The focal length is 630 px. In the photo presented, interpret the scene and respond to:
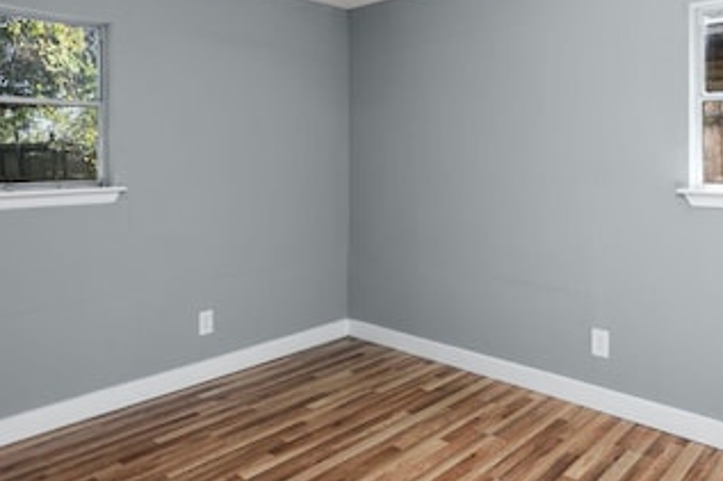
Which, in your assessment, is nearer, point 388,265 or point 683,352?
point 683,352

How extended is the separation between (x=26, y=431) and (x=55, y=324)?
1.69ft

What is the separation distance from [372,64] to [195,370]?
7.71 feet

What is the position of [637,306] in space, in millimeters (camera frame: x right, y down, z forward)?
(1436, 329, 3221)

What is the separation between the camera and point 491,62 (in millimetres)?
3712

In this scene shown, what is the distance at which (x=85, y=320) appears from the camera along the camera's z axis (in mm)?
3490

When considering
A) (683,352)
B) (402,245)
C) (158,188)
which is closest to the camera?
(683,352)

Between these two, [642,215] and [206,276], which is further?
[206,276]

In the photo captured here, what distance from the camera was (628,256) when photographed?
323cm

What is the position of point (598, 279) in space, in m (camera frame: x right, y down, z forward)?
(1.29, 0.20, 3.37)

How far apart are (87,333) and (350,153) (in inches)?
84.3

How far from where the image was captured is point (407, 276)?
173 inches

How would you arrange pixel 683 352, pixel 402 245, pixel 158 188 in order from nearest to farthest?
pixel 683 352
pixel 158 188
pixel 402 245

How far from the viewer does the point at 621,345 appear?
10.9 ft

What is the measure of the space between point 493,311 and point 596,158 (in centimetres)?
116

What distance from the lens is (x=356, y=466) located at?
2.96 metres

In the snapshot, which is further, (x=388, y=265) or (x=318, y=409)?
(x=388, y=265)

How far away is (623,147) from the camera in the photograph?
3.17 meters

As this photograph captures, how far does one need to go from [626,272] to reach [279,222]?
2.25 m

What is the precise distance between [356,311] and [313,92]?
165 centimetres

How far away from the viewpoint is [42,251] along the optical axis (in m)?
3.29

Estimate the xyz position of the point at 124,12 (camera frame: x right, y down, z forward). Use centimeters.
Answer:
(-130, -127, 342)

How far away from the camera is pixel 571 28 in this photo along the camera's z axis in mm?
3301
